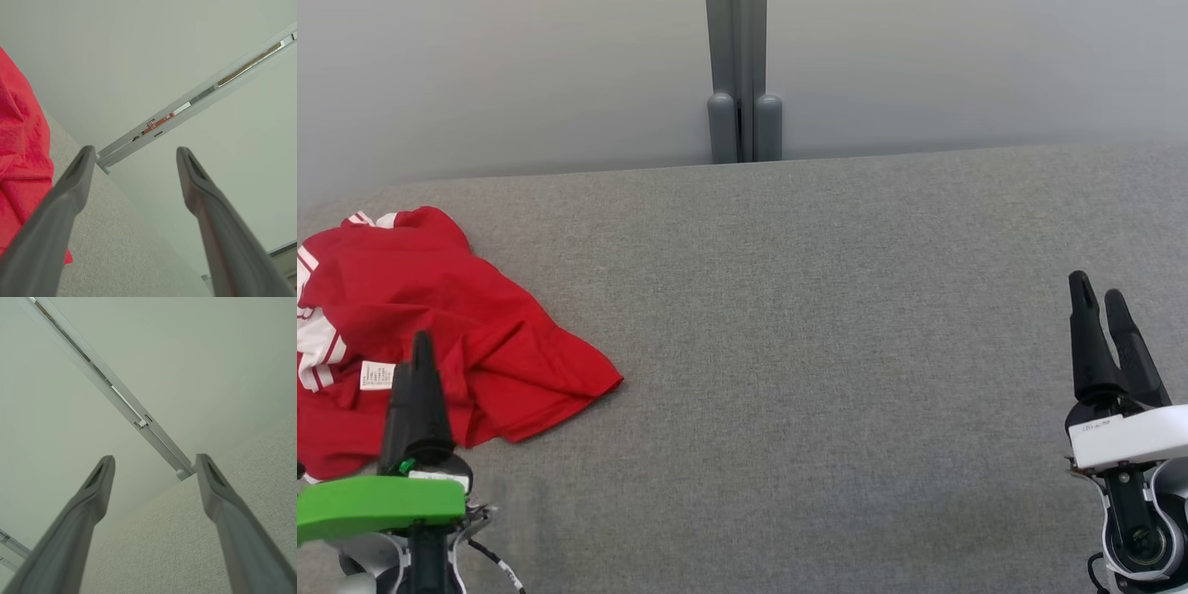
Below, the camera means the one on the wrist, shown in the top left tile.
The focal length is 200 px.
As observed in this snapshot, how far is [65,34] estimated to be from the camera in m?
0.584

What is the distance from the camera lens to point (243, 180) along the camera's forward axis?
2.920 feet

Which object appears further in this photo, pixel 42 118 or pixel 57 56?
pixel 57 56

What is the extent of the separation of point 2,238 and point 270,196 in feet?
3.371

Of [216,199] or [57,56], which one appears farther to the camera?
[57,56]

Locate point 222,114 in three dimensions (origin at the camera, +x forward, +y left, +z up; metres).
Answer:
(0.742, -0.261, 0.121)

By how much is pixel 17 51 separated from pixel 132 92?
39.3 cm

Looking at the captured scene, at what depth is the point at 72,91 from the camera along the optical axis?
665 millimetres

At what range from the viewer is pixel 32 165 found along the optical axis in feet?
0.727

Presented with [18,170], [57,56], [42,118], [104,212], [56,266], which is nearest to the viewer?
[56,266]

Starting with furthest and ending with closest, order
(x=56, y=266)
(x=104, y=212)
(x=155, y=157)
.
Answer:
(x=155, y=157) → (x=104, y=212) → (x=56, y=266)

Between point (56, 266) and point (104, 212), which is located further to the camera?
point (104, 212)

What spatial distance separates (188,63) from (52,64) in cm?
44.3

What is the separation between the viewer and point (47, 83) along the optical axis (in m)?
0.643

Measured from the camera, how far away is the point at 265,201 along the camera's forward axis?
95.6 cm

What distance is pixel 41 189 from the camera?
218 millimetres

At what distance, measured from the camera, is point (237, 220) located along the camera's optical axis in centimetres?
7.0

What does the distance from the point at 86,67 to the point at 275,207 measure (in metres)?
1.008

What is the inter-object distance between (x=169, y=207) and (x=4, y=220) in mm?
805

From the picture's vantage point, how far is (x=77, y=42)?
59.9cm

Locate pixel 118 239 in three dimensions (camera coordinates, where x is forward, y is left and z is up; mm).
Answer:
(372, 54, -166)

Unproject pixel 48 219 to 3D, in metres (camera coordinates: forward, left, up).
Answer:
(0.063, 0.032, -0.023)

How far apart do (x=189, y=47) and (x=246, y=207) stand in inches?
29.18
